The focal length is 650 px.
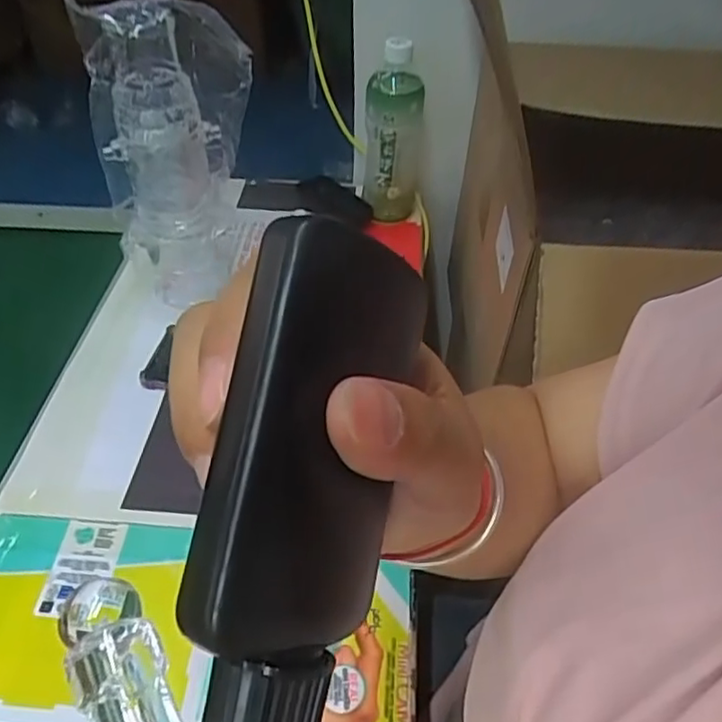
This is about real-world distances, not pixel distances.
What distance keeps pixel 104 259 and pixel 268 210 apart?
0.842 ft

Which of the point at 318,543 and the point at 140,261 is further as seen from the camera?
the point at 140,261

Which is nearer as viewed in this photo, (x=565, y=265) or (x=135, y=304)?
(x=565, y=265)

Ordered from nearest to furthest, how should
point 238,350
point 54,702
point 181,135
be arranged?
point 238,350, point 54,702, point 181,135

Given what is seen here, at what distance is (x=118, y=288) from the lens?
2.163 ft

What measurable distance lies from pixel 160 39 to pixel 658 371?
0.45 meters

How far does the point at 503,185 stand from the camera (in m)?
0.67

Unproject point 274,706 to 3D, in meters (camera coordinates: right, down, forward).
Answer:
(-0.018, 0.070, 0.132)

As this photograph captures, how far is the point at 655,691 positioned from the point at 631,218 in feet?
2.29

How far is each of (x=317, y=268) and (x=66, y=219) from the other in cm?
89.3

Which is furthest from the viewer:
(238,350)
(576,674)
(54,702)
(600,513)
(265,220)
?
(265,220)

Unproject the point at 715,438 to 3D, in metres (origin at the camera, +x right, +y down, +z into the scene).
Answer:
(0.136, 0.030, 0.249)

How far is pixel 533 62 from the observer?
506 millimetres

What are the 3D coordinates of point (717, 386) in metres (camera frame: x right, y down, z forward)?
(0.143, 0.010, 0.259)

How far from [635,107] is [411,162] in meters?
0.27

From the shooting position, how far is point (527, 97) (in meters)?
0.51

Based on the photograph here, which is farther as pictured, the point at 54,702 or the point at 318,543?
the point at 54,702

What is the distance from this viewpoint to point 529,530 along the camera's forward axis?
1.086 feet

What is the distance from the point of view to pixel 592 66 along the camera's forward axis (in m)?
0.56

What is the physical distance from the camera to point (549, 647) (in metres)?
0.26

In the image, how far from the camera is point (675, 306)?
323mm

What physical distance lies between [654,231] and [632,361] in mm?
589

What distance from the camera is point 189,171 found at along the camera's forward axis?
2.012ft
